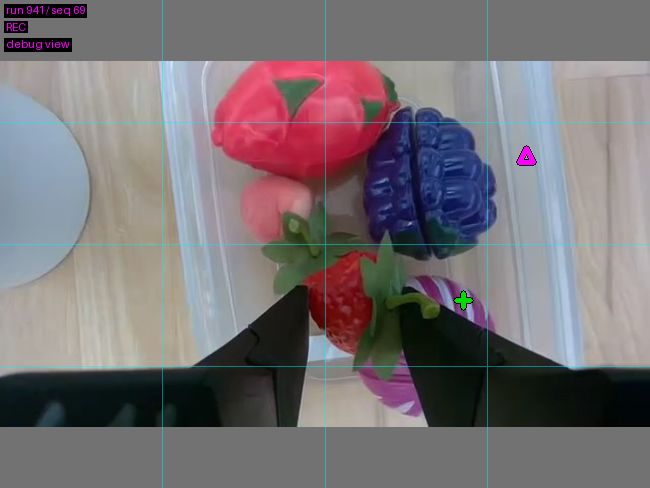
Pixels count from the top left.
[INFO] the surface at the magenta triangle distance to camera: 0.160 metres.
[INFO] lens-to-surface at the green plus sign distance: 0.121 metres.
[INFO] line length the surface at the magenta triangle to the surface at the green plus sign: 0.089 metres.
